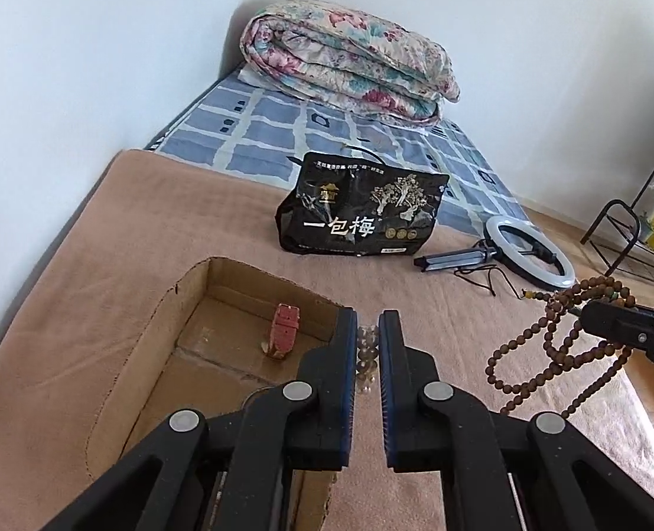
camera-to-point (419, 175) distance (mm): 501
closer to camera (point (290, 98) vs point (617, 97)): point (290, 98)
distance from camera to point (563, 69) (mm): 1378
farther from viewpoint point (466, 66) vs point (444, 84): point (466, 66)
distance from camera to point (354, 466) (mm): 313
